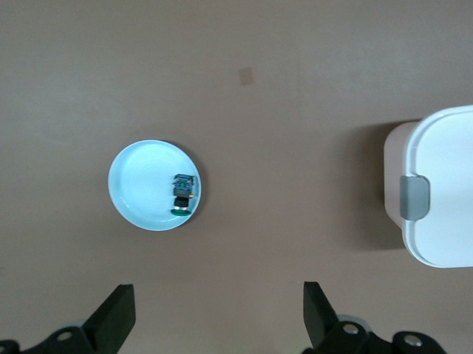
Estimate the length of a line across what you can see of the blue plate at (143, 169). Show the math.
Actual span ~ 18.2 cm
Edges: (154, 140), (154, 230)
Span in the image = 230 - 140 = 90 px
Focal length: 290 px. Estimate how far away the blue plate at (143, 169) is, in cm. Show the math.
Distance from the camera = focal length * actual span / span in the image = 290 * 18.2 / 90 = 58.6 cm
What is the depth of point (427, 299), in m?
0.60
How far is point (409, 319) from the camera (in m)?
0.61
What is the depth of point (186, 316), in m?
0.64
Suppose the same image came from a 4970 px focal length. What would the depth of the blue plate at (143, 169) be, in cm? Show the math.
Distance from the camera = focal length * actual span / span in the image = 4970 * 18.2 / 90 = 1005.0 cm
